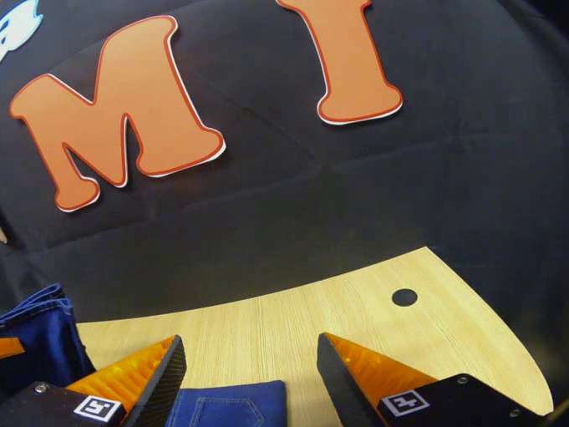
1. Depth estimate for the spot at 83,209, please.
[A] 70 millimeters
[B] 399 millimeters
[C] 224 millimeters
[D] 126 millimeters
B
2. Give the depth of the spot at 302,127 relative to the camera.
[A] 92 millimeters
[B] 192 millimeters
[C] 833 millimeters
[D] 400 millimeters
D
3. quick q: the spot at 103,349 under 300 millimeters from the cam?
[A] No
[B] Yes
A
4. Which is nearer to us in this shot, the spot at 378,370 or the spot at 225,230?
[A] the spot at 225,230
[B] the spot at 378,370
B
5. Between the spot at 83,209 and the spot at 103,349, what's the distance?
[A] 431 millimeters
[B] 263 millimeters
A
6. Please report the distance between the lens and the spot at 282,193.
[A] 2186 millimeters
[B] 1001 millimeters
[C] 4774 millimeters
[D] 459 millimeters
D
7. Quick check: how far is the spot at 282,193 from the spot at 341,40?
[A] 99 millimeters
[B] 55 millimeters
[C] 176 millimeters
[D] 314 millimeters
D
